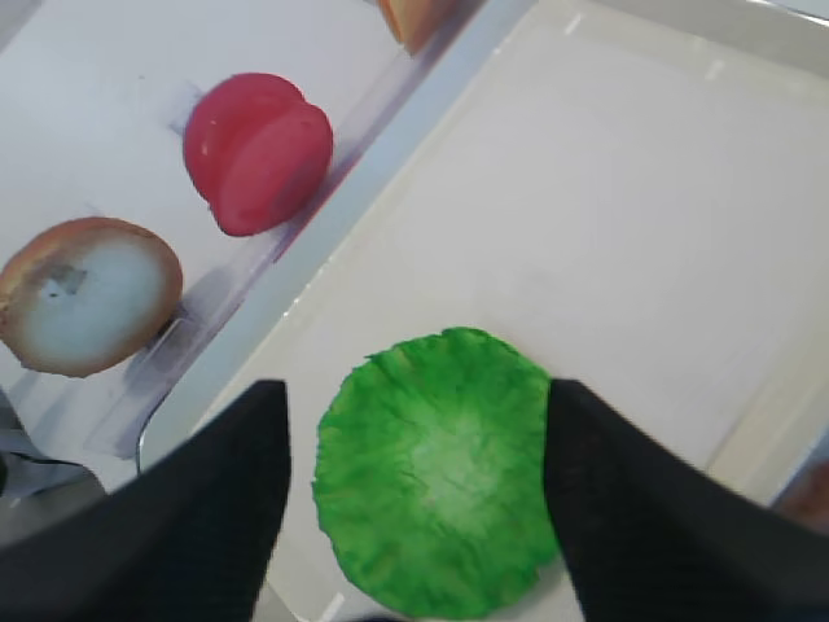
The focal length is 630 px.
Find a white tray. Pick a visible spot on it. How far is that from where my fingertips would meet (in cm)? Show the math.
Where the fingertips would meet: at (415, 420), depth ≈ 12.2 cm
White tray: at (612, 207), depth ≈ 30.9 cm
Ahead = object depth − fingertip depth = 30.9 − 12.2 = 18.7 cm
Right of the fingertips ≈ 9.5 cm
Down from the fingertips ≈ -6.6 cm
Total distance = √(ahead² + right² + down²) = √(18.7² + 9.5² + (-6.6)²) = 22.0 cm
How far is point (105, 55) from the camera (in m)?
0.52
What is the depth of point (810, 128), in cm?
28.5
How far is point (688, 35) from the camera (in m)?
0.32
